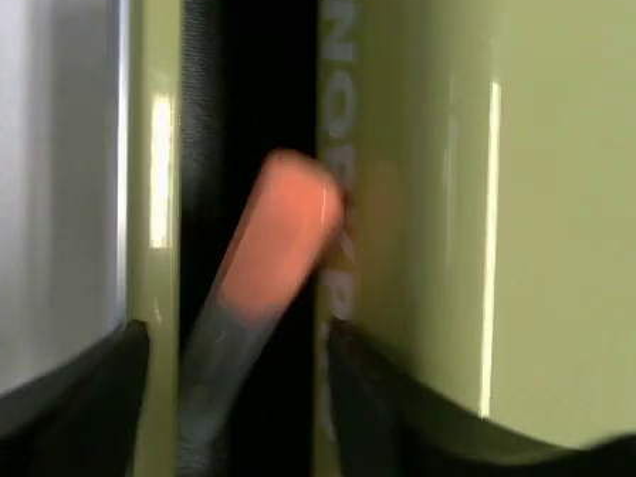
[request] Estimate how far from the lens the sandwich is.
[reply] not found
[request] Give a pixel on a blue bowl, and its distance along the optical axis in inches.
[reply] blue bowl not visible
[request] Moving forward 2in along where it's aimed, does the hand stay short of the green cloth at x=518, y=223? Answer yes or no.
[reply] no green cloth in view
